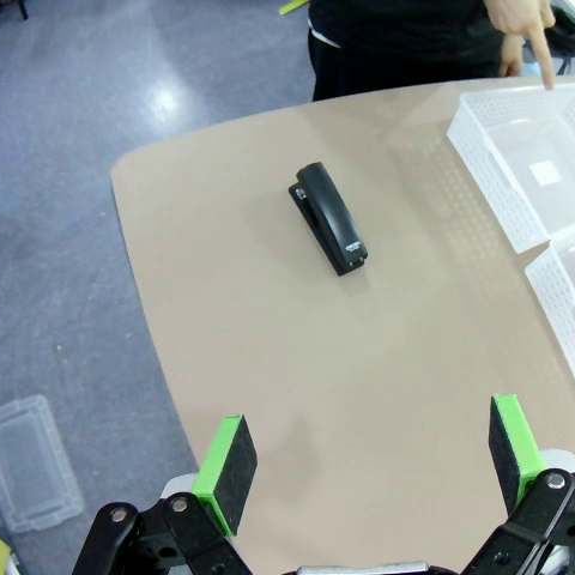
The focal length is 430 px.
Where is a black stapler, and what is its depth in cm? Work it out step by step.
Pixel: (314, 192)
Opposite edges: (300, 169), (357, 268)
Apparent size = sqrt((357 - 300)**2 + (268 - 169)**2) = 114 px
True size ~ 11.9 cm
Depth = focal length * true size / apparent size = 430 * 11.9 / 114 = 44.9 cm
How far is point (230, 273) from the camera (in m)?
0.45
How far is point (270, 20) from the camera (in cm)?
180.1
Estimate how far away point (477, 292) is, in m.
0.49
